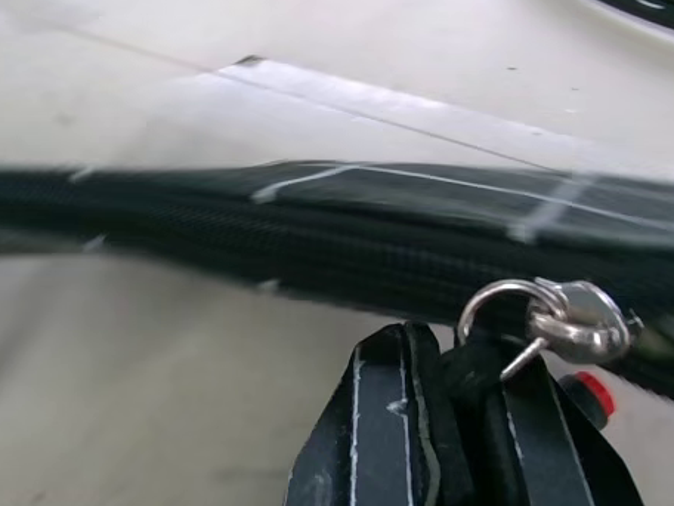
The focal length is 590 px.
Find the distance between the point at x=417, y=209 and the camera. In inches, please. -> Looks like 3.4in.
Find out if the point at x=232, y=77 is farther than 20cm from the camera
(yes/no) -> Yes
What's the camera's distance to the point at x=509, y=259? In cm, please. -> 7.9cm.
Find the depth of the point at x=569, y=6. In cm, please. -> The point at x=569, y=6 sits about 26.8cm away.
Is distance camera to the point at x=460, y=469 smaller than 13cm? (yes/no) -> Yes
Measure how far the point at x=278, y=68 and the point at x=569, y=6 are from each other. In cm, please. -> They're about 13.9cm apart.
